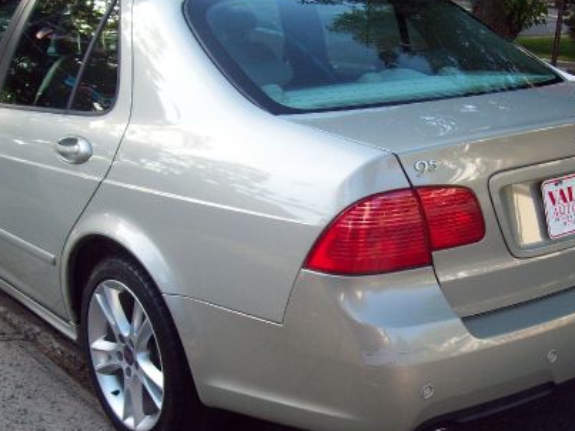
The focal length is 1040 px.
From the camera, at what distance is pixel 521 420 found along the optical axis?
3.89 metres

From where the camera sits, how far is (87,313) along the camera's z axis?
3780 millimetres

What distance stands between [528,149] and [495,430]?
122 cm

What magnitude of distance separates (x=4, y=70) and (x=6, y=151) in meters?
0.44

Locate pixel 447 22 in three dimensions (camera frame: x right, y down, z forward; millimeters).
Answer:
(642, -776, 4183)

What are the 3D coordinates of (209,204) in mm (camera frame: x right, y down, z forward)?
(-235, -32, 3140)

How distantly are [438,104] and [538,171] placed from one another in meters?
0.44

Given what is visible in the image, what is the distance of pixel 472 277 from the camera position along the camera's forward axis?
2.95 metres

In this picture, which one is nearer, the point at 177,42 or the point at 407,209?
the point at 407,209

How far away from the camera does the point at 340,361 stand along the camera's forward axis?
113 inches

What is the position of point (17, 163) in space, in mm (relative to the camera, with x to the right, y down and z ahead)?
(-1044, -201, 4080)

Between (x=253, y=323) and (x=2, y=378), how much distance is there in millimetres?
1596

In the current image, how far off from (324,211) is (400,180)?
22 cm

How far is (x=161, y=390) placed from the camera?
3.44 meters

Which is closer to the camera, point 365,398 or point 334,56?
point 365,398

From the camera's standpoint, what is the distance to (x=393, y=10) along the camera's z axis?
13.3ft

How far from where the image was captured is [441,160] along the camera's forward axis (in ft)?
9.58

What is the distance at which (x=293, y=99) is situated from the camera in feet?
11.0

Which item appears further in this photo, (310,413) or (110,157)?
(110,157)

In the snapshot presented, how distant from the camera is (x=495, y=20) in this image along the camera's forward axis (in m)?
16.1

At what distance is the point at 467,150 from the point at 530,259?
390 mm
